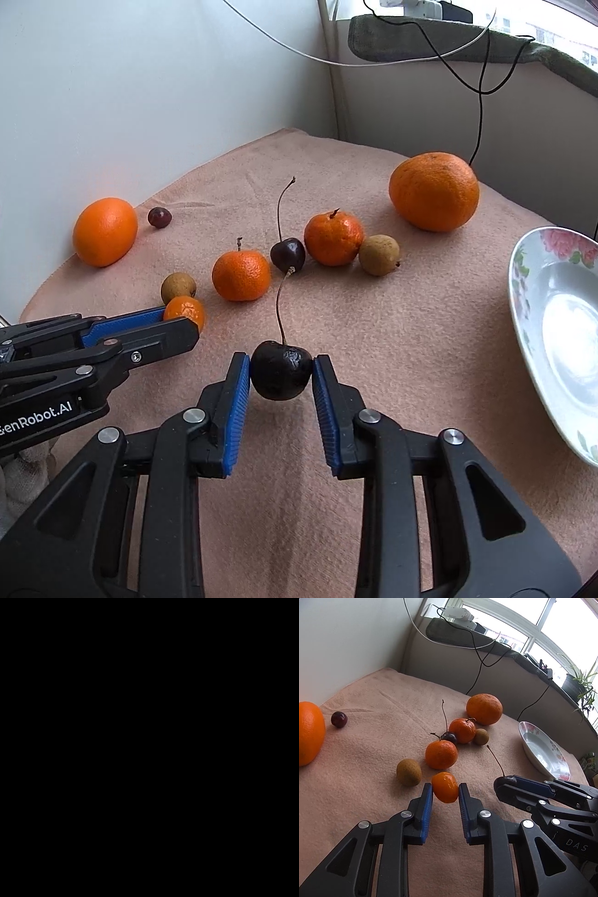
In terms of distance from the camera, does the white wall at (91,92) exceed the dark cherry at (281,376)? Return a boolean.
true
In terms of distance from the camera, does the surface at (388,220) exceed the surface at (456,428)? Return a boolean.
true
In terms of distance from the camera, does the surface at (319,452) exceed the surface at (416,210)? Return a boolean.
false
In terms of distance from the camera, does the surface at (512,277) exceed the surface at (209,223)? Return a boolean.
false
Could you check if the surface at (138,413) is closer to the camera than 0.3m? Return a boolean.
true
